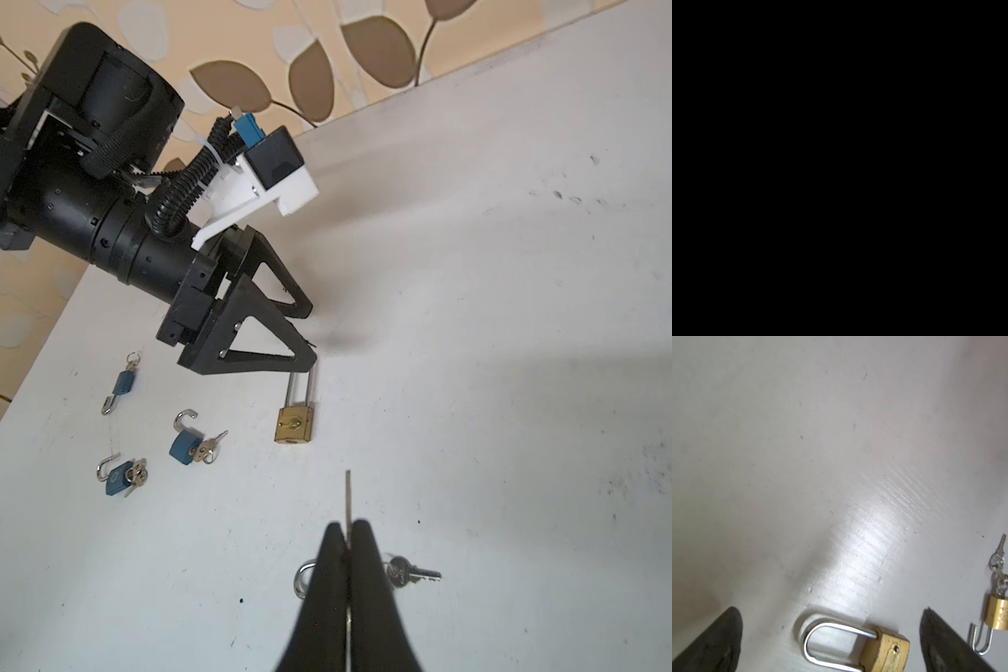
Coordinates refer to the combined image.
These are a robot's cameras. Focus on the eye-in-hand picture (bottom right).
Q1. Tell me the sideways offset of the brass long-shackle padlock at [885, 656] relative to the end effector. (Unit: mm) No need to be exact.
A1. 34 mm to the right, more or less.

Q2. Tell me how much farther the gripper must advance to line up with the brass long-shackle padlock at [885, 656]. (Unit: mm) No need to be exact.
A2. Around 14 mm forward.

